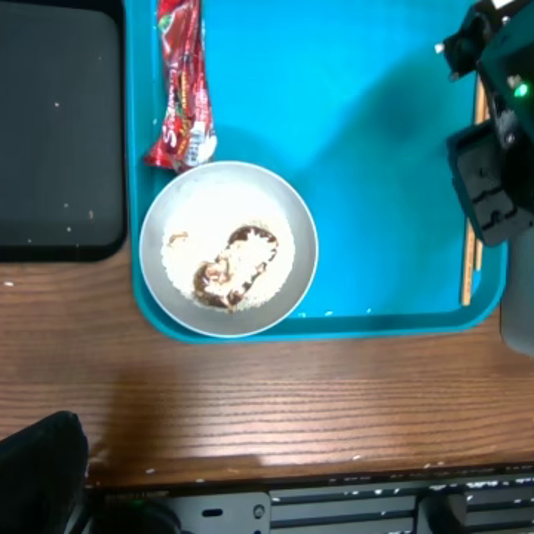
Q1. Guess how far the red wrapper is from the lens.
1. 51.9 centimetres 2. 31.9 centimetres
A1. 2

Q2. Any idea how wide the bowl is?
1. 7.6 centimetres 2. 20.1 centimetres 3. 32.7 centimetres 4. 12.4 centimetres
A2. 4

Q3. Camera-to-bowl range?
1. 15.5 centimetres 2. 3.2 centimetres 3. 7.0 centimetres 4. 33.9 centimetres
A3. 4

